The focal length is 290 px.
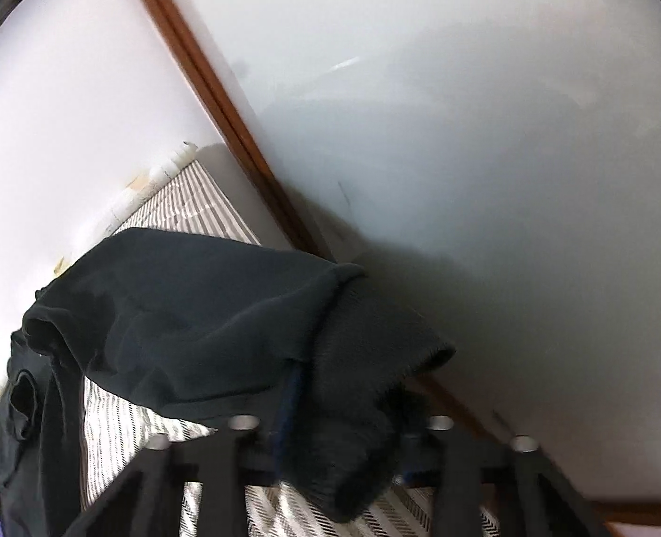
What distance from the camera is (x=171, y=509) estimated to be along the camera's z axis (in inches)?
1.60

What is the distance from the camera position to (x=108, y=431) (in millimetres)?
125

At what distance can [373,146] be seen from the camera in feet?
0.854

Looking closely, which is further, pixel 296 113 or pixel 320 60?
pixel 296 113

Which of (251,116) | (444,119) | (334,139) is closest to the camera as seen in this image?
(444,119)

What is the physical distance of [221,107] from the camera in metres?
0.489

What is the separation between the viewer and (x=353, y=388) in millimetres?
89

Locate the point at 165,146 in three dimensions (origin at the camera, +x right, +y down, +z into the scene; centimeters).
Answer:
(-33.1, -25.2, 48.6)

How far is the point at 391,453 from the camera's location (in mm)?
73

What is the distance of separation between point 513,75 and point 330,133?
0.736 feet

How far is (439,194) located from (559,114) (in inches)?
5.16

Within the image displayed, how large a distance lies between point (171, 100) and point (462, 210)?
1.852 ft

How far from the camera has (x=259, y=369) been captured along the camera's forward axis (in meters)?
0.108

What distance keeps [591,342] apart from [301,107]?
1.244 feet

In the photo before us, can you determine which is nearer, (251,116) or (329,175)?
(329,175)

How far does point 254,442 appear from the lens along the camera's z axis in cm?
6.5

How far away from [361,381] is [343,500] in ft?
0.132

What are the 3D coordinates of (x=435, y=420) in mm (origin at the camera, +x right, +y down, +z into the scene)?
(30, 43, 72)

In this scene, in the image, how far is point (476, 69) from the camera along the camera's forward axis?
0.126 meters

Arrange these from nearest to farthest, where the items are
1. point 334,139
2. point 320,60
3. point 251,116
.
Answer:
point 320,60
point 334,139
point 251,116

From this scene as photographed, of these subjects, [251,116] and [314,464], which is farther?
[251,116]

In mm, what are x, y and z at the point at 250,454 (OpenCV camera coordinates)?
(-21, 46, 61)

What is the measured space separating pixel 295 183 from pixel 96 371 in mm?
412
